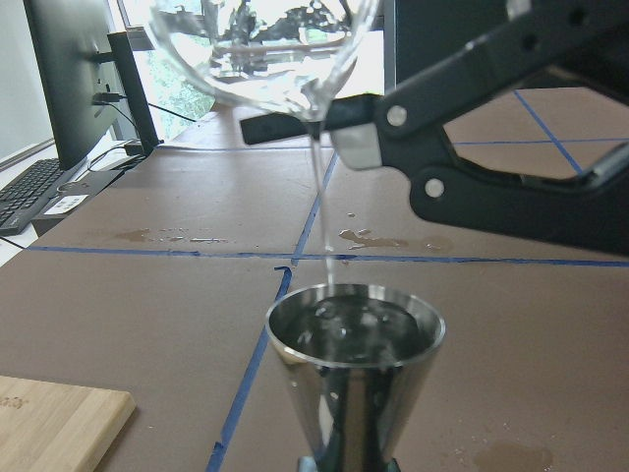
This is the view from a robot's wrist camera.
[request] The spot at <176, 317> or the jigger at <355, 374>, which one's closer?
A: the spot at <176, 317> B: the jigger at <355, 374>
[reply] B
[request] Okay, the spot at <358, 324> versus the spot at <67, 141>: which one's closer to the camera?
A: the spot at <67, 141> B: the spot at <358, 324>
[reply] B
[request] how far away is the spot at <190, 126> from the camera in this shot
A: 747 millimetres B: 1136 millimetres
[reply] B
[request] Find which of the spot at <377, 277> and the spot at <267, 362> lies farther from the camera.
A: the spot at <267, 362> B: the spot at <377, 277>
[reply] B
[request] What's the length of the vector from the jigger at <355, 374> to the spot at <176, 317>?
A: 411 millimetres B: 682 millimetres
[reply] A
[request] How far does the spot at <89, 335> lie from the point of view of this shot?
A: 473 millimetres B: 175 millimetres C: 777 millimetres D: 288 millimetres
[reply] A
